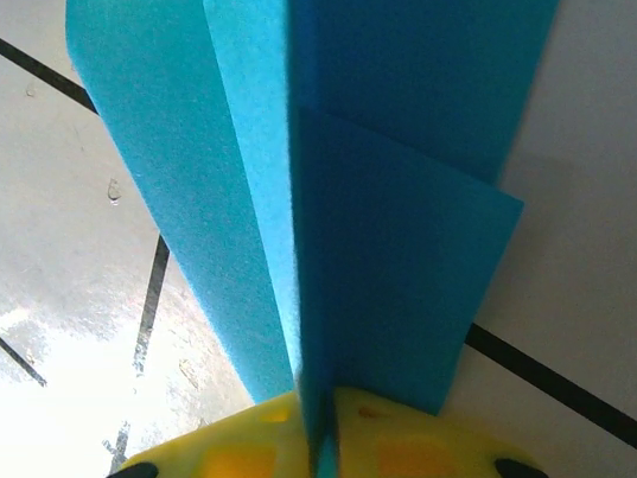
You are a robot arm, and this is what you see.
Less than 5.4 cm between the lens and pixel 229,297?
Nope
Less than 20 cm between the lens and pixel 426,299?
Yep
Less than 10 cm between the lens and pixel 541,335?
Yep
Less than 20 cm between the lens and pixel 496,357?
Yep
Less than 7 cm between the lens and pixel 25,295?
Nope
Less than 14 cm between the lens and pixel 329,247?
Yep
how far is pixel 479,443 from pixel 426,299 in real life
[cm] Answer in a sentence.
That's roughly 2.2 cm.
